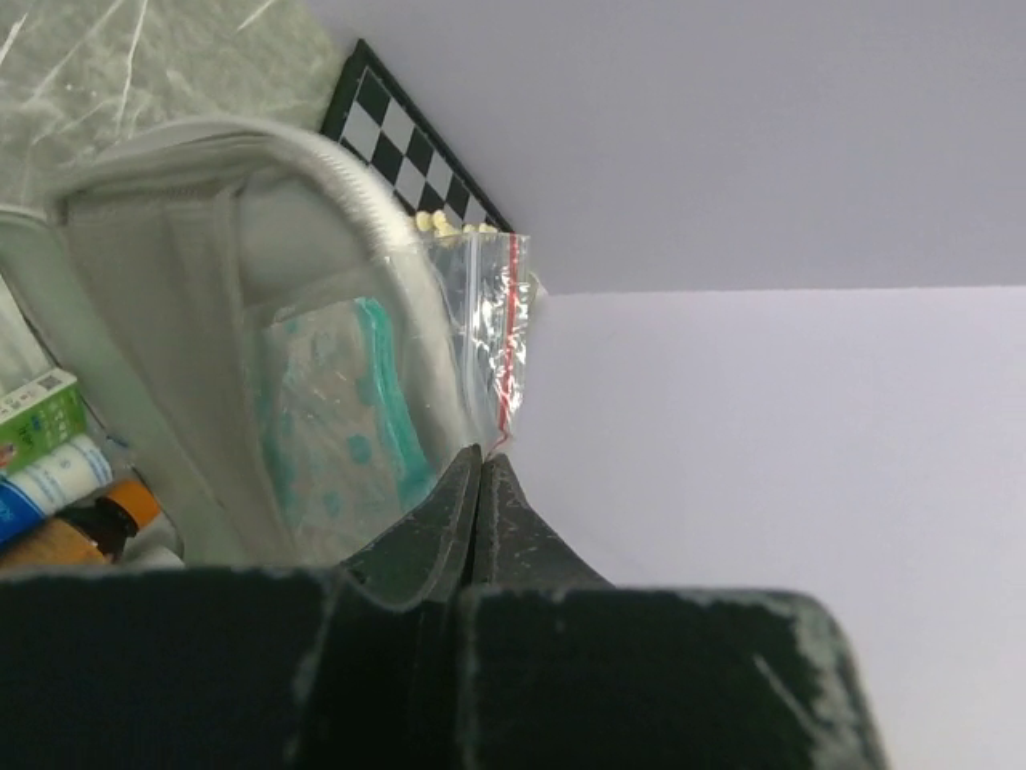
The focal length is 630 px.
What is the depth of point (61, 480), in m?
0.323
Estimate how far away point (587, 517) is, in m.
0.766
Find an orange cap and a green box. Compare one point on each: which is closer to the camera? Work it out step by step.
Orange cap: at (133, 498), depth: about 35.8 cm
Green box: at (44, 413), depth: about 31.4 cm
Compare the depths: 31.4 < 35.8
Closer to the camera: green box
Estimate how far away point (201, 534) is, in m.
0.384
